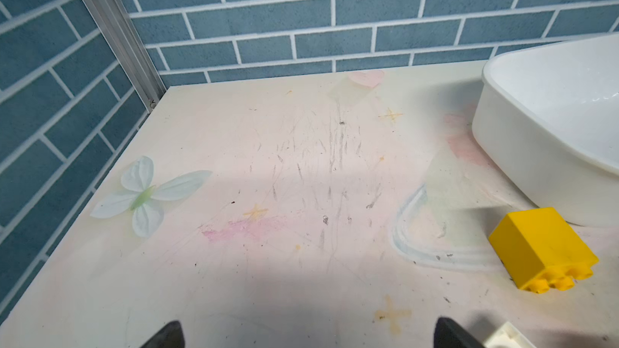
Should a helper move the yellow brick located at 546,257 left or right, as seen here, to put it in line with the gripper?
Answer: Left.
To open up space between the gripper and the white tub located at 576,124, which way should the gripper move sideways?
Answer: Left.
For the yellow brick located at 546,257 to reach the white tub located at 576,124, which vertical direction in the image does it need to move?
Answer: Up.
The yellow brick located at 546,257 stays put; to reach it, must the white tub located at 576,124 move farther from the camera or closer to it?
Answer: Closer.
